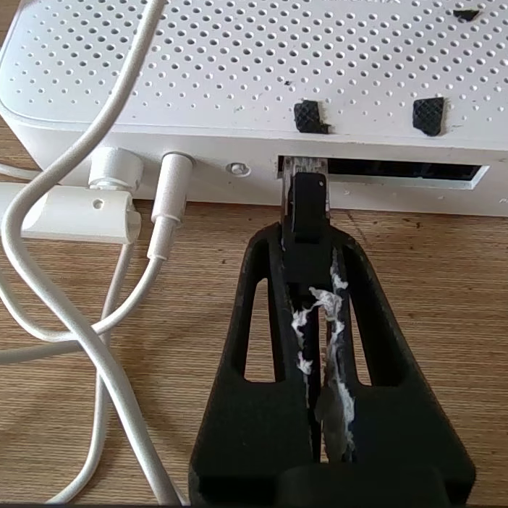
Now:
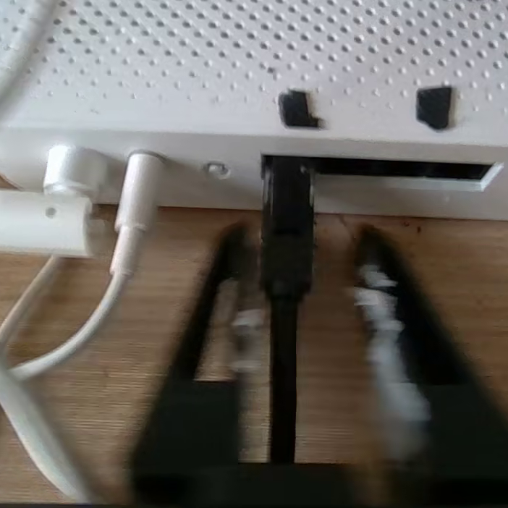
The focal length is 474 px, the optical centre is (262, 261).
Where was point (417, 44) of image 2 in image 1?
[415, 61]
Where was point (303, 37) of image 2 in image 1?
[315, 54]
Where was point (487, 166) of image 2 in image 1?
[475, 167]
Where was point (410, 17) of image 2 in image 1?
[409, 36]
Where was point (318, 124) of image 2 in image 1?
[327, 129]
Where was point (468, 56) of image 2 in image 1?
[459, 71]
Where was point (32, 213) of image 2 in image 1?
[82, 205]
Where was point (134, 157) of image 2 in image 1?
[167, 157]
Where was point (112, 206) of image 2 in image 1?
[145, 201]
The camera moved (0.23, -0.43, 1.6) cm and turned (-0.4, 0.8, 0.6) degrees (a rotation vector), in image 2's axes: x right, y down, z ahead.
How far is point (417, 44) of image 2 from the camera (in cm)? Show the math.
In image 1: (415, 61)
Lens distortion: small
Without the rotation = (415, 61) rotated by (0.4, -0.8, -0.6) degrees = (406, 56)
Disparity in y = 56 - 44 = 12 px
Pixels from centre = 56 - 261 = -205 px
Depth = (focal length * move down - pixels from centre * move ahead) / disparity = (474 * (-0.43) - (-205) * 1.6) / 12 = (-203.82 - (-328)) / 12 = 124.18 / 12 = 10.3 cm
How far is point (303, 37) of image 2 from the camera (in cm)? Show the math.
In image 1: (315, 54)
Lens distortion: small
Without the rotation = (315, 54) rotated by (0.4, -0.8, -0.6) degrees = (306, 50)
Disparity in y = 50 - 37 = 13 px
Pixels from centre = 50 - 261 = -211 px
Depth = (focal length * move down - pixels from centre * move ahead) / disparity = (474 * (-0.43) - (-211) * 1.6) / 13 = (-203.82 - (-337.6)) / 13 = 133.78 / 13 = 10.3 cm
